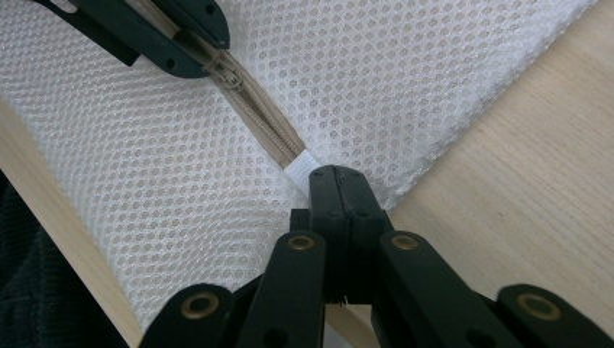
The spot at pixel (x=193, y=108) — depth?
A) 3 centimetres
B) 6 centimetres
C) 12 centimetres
C) 12 centimetres
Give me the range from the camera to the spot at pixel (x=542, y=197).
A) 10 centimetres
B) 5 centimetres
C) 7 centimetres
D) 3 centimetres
A) 10 centimetres
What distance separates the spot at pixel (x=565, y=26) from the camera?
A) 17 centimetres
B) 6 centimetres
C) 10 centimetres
C) 10 centimetres
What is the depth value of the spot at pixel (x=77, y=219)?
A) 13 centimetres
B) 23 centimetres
A) 13 centimetres
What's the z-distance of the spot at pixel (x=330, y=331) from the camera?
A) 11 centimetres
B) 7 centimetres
A) 11 centimetres
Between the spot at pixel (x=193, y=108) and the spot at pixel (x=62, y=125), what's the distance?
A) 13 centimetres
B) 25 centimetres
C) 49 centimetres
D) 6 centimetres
D) 6 centimetres
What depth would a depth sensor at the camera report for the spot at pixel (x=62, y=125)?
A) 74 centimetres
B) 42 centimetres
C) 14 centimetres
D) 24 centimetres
C) 14 centimetres
